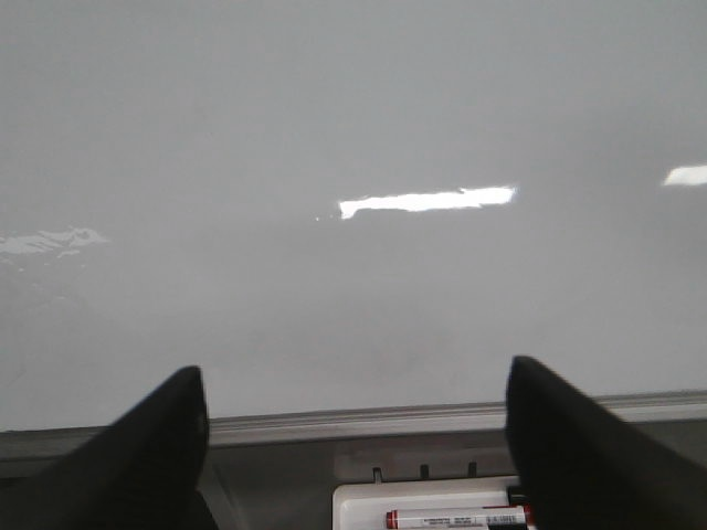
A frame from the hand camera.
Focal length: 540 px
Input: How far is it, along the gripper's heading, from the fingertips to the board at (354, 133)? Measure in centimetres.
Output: 24.6 centimetres.
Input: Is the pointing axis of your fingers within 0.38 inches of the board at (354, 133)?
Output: No.
